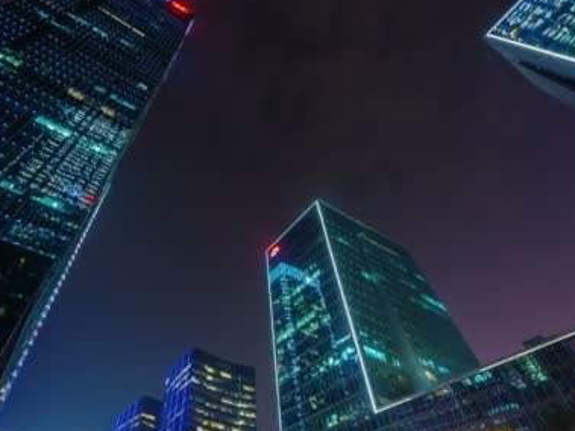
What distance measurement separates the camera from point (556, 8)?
8538 cm

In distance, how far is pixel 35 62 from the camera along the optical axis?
66.8m

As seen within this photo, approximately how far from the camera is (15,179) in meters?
50.6

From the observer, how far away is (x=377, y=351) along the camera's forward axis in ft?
252

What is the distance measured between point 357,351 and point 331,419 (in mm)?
13096

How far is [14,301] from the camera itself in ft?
130

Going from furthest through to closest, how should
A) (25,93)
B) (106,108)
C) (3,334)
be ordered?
(106,108), (25,93), (3,334)

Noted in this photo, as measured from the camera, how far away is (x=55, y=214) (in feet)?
170

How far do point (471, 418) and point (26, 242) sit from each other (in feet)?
206

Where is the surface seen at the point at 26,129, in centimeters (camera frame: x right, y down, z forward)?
(-4287, -1408, 5677)

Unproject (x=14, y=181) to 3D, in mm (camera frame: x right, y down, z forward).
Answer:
(-39886, -4985, 50288)

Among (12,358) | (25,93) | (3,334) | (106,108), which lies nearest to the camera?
(3,334)

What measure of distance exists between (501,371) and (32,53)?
94116 millimetres

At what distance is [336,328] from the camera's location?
82185mm

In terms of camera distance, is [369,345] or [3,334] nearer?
[3,334]

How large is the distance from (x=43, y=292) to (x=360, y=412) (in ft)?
179

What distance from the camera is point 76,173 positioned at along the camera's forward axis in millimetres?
59235

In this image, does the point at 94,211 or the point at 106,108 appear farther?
the point at 106,108

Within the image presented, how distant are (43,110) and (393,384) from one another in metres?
79.1

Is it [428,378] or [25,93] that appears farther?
[428,378]

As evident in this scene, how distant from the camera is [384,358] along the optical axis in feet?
251

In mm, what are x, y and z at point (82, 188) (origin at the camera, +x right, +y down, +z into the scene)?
(-33707, -4359, 58162)

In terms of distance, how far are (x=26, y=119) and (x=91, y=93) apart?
18228 millimetres
